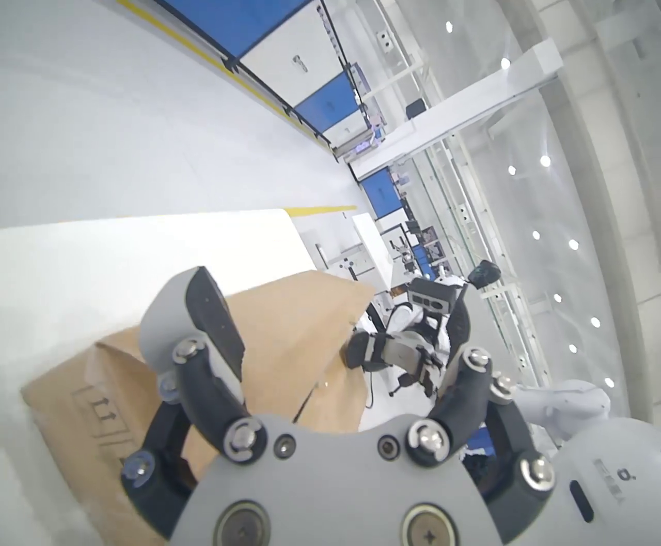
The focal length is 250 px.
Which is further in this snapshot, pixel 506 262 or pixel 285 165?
pixel 506 262

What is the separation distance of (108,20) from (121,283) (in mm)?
1971

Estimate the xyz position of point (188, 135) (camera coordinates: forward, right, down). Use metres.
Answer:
(1.489, -0.932, -0.855)

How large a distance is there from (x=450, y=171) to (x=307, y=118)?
18.581 ft

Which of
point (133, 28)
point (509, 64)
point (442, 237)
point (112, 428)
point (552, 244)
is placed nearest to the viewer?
point (112, 428)

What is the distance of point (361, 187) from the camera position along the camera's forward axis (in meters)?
7.760

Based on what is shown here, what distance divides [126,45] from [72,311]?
6.324 ft

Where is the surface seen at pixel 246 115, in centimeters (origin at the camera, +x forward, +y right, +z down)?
(238.5, -90.6, -155.8)

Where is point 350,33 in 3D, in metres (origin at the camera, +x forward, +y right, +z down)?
(5.985, 0.316, -6.104)

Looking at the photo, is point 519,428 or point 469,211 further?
point 469,211

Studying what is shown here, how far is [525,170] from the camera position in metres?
6.850

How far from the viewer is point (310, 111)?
13.101 feet

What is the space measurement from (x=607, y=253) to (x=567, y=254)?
3.056 feet

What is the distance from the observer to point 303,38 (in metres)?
2.507

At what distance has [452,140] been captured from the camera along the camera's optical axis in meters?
7.480

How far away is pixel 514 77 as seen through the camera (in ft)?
18.435

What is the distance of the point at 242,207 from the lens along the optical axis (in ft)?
5.701

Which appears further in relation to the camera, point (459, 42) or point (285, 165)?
point (459, 42)

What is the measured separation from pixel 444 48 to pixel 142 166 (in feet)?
27.762

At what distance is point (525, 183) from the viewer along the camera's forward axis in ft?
22.829

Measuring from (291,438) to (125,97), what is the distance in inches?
69.87

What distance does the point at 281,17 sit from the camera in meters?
2.150

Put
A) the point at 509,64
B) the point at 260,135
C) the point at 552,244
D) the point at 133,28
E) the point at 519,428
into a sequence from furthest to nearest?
the point at 552,244, the point at 509,64, the point at 260,135, the point at 133,28, the point at 519,428
